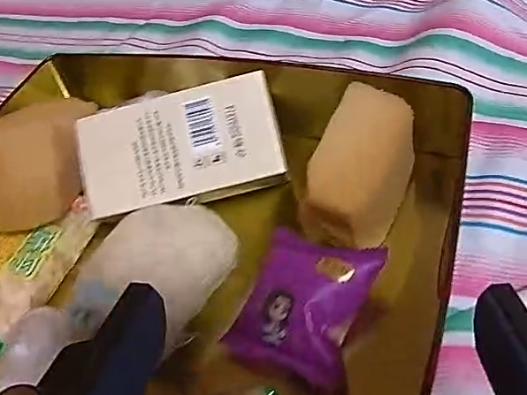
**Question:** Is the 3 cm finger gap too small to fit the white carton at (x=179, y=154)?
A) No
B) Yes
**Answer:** B

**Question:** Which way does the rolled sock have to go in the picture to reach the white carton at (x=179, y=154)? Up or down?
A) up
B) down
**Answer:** A

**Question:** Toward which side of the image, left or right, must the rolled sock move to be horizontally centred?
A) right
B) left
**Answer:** A

